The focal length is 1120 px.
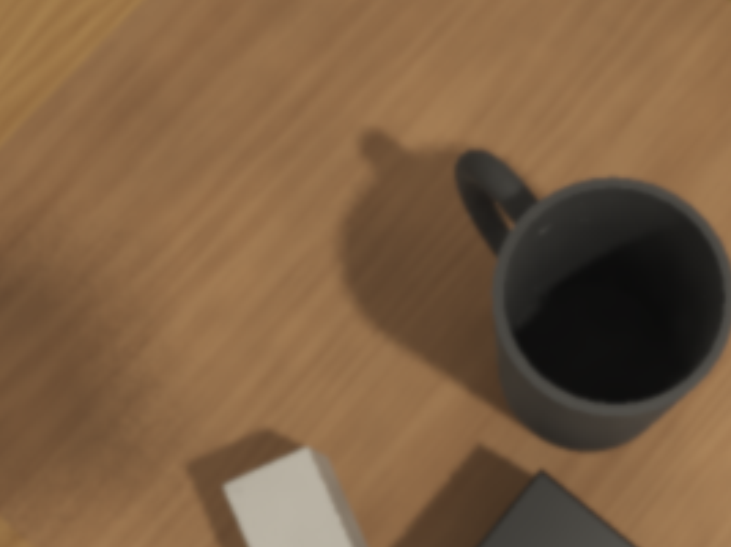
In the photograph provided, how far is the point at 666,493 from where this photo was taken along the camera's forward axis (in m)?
0.383

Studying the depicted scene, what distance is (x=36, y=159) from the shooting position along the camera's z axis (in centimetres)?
44.3

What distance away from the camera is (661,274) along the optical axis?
35.1 centimetres

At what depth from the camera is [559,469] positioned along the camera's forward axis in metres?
0.390

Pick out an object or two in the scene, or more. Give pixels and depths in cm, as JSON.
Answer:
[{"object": "mug", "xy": [598, 299], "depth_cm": 39.9}, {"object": "block", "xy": [299, 526], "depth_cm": 35.8}]

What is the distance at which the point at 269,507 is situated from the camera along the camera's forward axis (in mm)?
360

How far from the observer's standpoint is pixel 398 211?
42.1 centimetres
